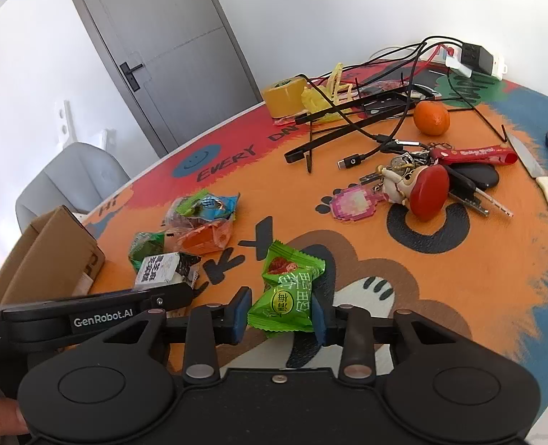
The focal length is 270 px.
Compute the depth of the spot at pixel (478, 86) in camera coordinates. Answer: ~31.0 cm
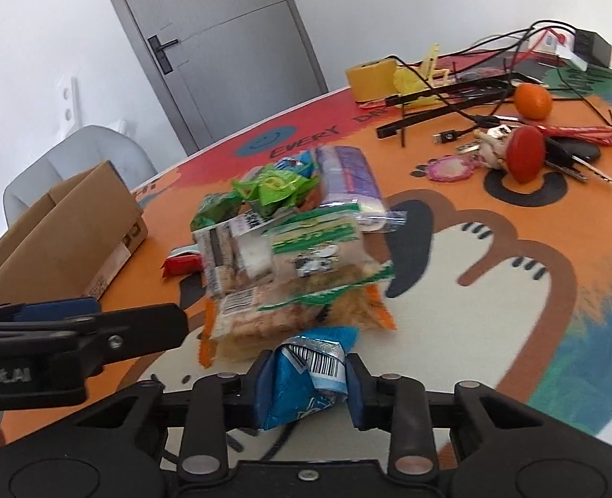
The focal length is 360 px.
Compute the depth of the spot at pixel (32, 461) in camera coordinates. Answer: ~4.3 cm
